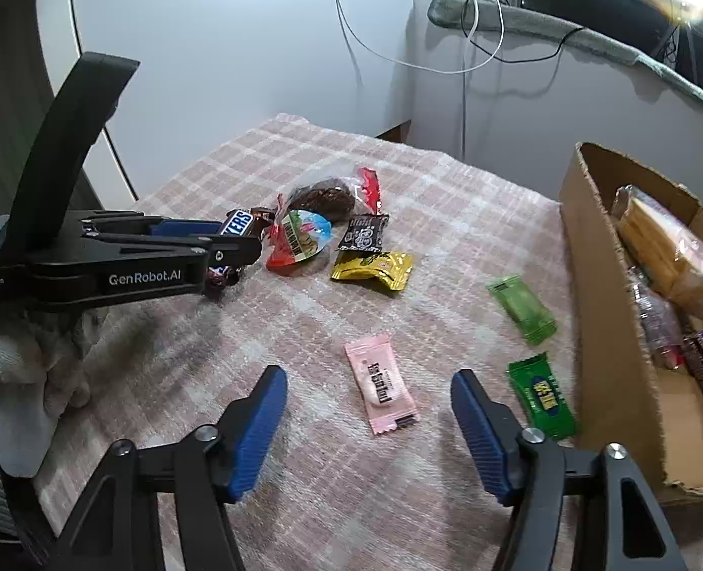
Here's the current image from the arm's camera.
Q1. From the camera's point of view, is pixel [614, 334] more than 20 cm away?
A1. No

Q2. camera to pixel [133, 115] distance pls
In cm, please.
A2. Estimated at 23.1 cm.

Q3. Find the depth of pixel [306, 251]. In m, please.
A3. It's 0.181 m away.

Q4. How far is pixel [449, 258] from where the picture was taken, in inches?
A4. 7.3 in, roughly.

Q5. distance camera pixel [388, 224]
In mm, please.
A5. Around 209 mm.

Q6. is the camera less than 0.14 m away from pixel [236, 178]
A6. No

